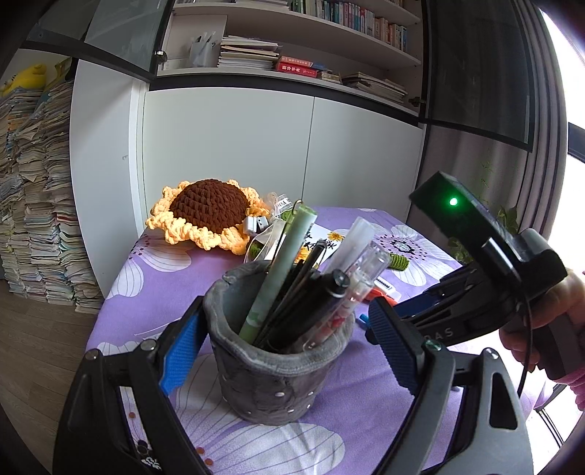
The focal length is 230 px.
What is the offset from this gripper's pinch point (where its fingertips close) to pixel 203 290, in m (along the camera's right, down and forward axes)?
(-0.102, 0.024, 0.106)

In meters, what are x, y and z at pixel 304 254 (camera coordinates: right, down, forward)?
(0.014, 0.019, 0.285)

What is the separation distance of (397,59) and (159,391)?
1.150m

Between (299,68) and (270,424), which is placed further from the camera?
(299,68)

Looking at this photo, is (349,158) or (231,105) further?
(349,158)

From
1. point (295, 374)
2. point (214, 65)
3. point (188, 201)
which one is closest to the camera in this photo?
point (295, 374)

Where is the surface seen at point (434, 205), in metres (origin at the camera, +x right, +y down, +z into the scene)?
(0.084, -0.020, 0.114)

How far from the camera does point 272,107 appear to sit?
57.5 cm

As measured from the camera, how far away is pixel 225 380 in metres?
0.094

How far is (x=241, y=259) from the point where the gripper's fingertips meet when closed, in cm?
18.8

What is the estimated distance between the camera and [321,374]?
0.282 feet

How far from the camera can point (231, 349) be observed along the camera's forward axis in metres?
0.074

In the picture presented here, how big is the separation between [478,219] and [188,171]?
0.670 meters

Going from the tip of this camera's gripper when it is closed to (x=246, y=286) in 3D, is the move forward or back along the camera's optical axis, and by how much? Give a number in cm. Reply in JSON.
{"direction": "back", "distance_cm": 2.1}

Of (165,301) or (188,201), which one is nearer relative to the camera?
(165,301)

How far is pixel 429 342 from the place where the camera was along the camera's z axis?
6.9cm

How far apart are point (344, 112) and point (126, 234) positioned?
79.1 centimetres

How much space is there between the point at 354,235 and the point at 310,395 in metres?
0.089

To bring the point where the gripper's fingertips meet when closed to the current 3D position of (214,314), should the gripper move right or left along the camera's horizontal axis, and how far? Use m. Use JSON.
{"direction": "left", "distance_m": 0.033}

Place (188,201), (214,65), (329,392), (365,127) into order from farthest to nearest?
(365,127) > (214,65) > (188,201) > (329,392)

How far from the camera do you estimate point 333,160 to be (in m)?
0.714

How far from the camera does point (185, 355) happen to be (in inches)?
3.02

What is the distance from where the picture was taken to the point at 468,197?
0.321 feet

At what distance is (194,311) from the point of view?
9.3 cm

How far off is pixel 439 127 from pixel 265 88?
0.748 m

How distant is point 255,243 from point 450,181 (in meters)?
0.235

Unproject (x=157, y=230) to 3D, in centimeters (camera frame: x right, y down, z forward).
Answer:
(-23.8, -1.4, 33.9)
